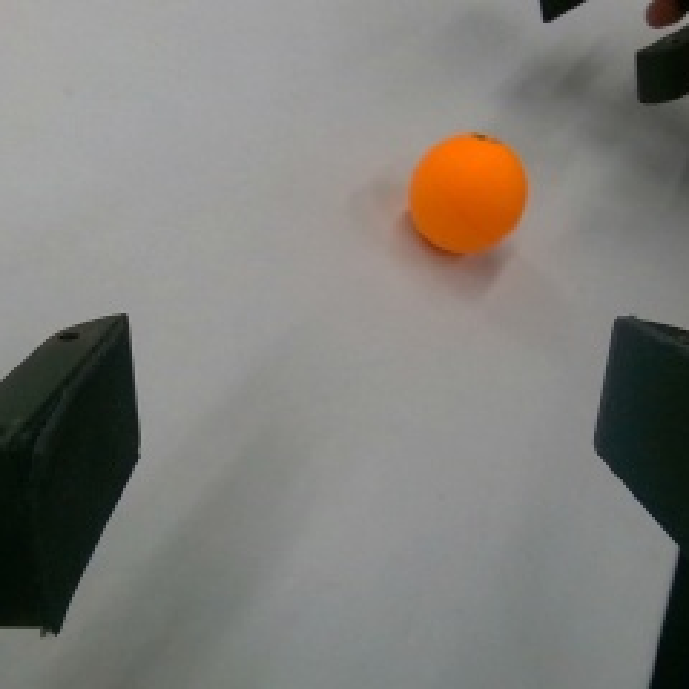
**For this image, determine the depth of the orange ball at pixel (472,179).
A) 20 centimetres
B) 39 centimetres**
A) 20 centimetres

**Teleop here, how wide is the orange ball at pixel (472,179) so I can set the jaws?
A) 4 centimetres
B) 8 centimetres**
A) 4 centimetres

